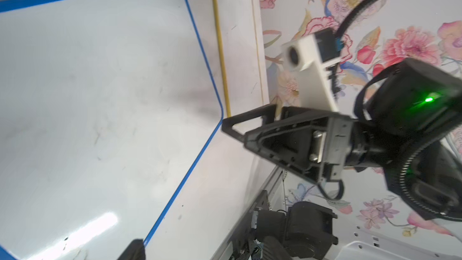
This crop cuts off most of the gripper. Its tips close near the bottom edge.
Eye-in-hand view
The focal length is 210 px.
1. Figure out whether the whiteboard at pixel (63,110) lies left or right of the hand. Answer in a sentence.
To line up with the whiteboard at pixel (63,110), the gripper must shift left.
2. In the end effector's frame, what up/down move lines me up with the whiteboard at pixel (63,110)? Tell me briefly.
It's 2.9 cm up.
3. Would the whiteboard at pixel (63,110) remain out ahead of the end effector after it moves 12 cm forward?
nope
